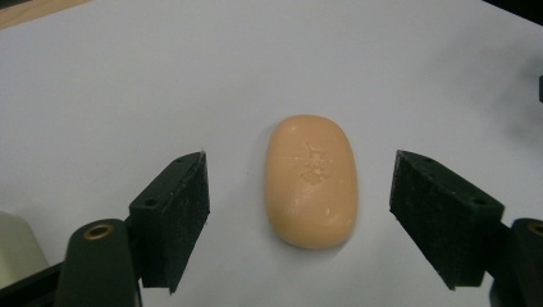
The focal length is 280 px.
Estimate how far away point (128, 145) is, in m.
0.194
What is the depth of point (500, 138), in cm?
21.6
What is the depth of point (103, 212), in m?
0.167
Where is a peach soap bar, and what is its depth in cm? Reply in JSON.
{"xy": [311, 181], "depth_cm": 15.8}
